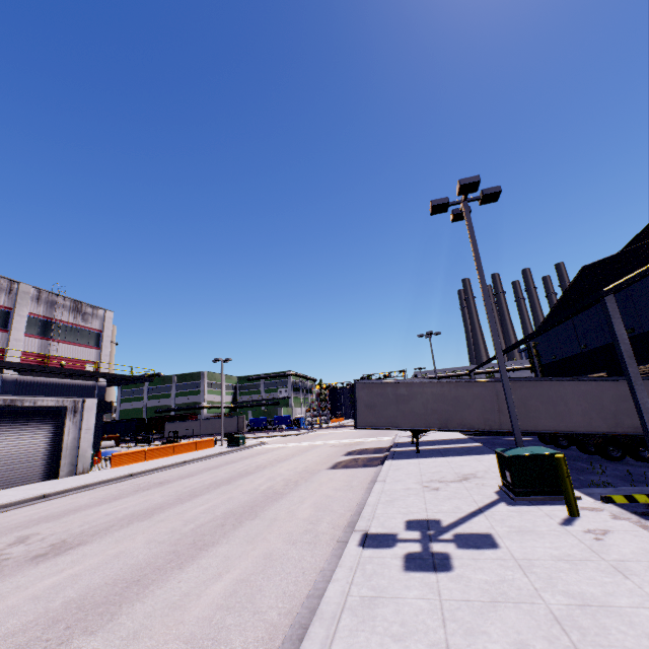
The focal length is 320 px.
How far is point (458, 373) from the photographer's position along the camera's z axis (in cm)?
7531

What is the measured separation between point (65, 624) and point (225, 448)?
2928 cm

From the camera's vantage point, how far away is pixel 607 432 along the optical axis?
52.0 feet

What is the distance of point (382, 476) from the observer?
1245cm

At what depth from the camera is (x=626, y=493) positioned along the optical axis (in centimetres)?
878

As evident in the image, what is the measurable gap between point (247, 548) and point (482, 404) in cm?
1448

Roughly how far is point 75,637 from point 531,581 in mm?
6478

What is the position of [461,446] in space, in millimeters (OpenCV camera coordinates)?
(8078, 7184, 19078)

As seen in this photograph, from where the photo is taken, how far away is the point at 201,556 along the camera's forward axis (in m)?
7.07

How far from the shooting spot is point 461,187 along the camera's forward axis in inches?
442

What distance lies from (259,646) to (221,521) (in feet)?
19.6

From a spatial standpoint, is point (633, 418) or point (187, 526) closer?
point (187, 526)

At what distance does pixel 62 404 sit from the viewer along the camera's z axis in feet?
68.3

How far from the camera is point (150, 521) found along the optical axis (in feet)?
32.9

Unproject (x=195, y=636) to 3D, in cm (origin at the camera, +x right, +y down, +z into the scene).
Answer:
(-175, 423, 440)

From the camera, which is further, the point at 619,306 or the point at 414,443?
the point at 414,443

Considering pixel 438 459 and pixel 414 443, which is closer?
pixel 438 459

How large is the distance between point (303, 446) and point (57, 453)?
18272 millimetres

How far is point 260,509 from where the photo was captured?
34.0ft

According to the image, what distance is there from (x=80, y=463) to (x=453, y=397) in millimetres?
23849

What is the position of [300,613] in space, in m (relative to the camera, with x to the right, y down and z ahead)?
(-0.34, 4.08, 4.59)

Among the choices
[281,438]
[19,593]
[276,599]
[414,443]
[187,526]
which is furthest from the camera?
[281,438]

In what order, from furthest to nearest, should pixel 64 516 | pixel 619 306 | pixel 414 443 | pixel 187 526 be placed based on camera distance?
pixel 414 443
pixel 619 306
pixel 64 516
pixel 187 526
